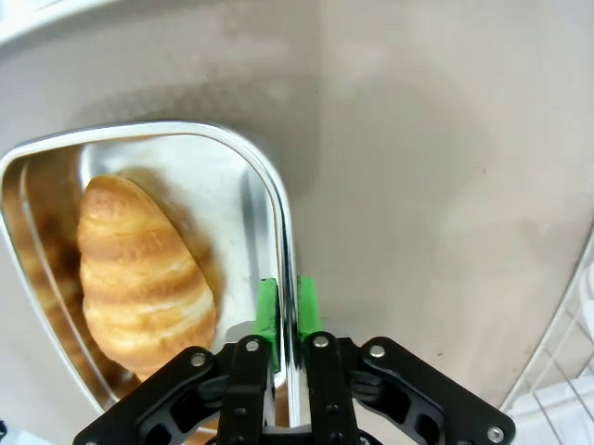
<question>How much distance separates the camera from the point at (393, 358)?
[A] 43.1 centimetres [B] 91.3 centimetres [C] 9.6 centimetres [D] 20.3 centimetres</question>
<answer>C</answer>
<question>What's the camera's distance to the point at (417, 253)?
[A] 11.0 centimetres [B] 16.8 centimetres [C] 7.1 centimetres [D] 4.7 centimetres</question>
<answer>B</answer>
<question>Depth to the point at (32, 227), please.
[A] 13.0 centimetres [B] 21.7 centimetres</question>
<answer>A</answer>
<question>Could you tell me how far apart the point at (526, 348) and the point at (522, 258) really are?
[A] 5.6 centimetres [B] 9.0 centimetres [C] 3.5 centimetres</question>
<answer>B</answer>
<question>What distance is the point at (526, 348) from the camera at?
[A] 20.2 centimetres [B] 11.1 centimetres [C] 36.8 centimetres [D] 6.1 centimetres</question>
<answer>A</answer>
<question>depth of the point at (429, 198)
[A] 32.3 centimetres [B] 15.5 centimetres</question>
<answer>B</answer>
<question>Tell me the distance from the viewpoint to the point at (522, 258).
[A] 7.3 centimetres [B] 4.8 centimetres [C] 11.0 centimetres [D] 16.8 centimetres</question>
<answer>D</answer>
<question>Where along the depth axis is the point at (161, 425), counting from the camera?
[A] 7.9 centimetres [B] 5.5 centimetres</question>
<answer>A</answer>
